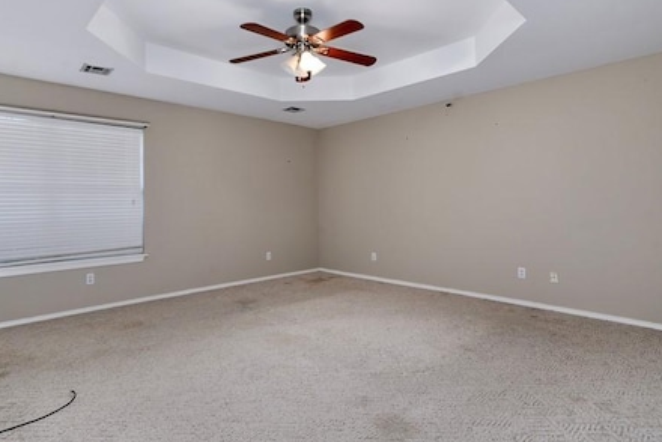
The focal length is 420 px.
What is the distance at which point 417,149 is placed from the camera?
5.58 m

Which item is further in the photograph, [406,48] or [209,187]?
[209,187]

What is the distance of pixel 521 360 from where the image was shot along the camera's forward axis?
3237 millimetres

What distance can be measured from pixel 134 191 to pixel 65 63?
1614 mm

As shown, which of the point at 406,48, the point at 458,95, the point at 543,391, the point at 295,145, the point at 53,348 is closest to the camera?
the point at 543,391

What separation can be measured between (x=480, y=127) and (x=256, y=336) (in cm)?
341

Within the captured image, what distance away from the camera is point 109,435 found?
2.18m

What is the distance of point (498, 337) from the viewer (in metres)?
3.72

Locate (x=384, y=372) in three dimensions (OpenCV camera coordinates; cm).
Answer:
(36, 103, 302)

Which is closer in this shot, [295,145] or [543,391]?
[543,391]

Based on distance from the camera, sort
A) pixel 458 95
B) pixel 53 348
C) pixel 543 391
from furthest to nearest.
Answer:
pixel 458 95, pixel 53 348, pixel 543 391

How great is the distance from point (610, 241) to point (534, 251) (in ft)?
2.23

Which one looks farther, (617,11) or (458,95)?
(458,95)

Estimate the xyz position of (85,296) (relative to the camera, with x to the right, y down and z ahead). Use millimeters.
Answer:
(-2629, 800, 4413)

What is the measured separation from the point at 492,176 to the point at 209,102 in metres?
3.45

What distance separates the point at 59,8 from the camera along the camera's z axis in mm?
2548

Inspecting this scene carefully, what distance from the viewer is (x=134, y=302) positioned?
15.5ft

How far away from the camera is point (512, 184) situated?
4.75 m

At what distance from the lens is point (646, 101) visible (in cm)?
389

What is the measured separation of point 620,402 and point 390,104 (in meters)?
3.86

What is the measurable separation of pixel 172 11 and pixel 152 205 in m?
2.43

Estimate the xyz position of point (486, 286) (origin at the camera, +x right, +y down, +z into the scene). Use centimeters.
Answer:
(177, 73, 502)

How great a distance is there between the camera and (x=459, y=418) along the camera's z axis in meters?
2.41
